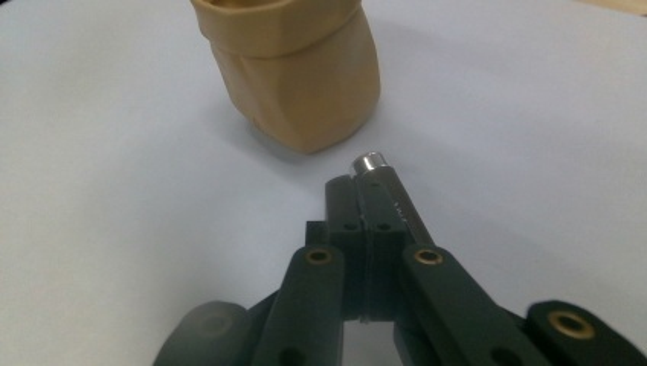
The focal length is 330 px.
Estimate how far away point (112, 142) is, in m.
0.21
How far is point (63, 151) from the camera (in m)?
0.21
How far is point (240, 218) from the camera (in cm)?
16.1
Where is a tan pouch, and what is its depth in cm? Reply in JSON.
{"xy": [293, 46], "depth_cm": 12.5}
